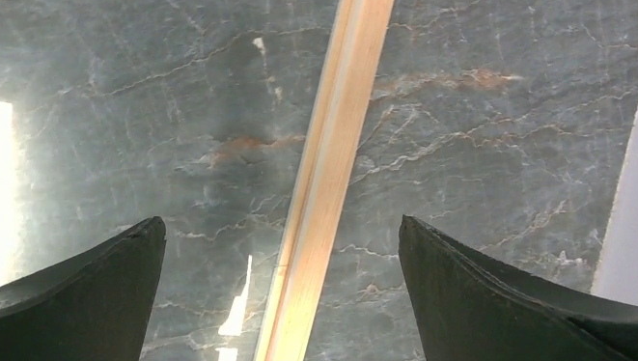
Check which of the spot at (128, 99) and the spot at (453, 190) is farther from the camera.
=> The spot at (453, 190)
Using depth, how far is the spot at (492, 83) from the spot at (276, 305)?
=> 6.6 inches
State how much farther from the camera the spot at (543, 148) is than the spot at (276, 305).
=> 1.5 inches
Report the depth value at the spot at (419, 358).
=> 9.9 inches
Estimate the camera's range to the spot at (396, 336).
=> 9.6 inches
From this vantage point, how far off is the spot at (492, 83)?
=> 9.3 inches
